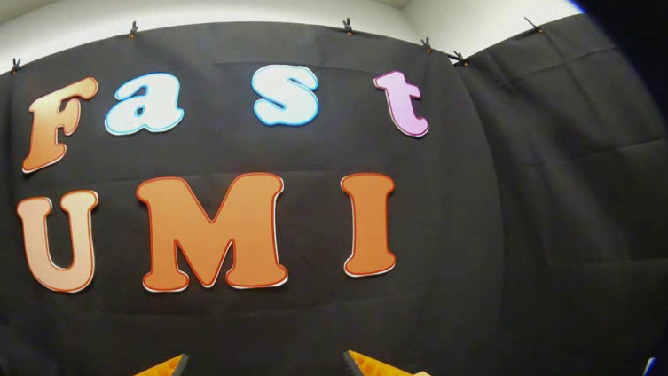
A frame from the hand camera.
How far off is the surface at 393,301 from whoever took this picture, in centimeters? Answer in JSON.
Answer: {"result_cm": 74.5}
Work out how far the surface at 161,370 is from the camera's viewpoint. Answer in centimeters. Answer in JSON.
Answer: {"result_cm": 9.0}
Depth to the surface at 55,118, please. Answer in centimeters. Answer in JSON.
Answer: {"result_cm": 55.3}
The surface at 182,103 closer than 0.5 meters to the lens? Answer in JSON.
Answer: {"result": false}
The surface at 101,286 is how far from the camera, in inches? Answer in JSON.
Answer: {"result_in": 19.2}
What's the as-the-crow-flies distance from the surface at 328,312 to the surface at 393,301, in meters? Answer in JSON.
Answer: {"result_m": 0.198}
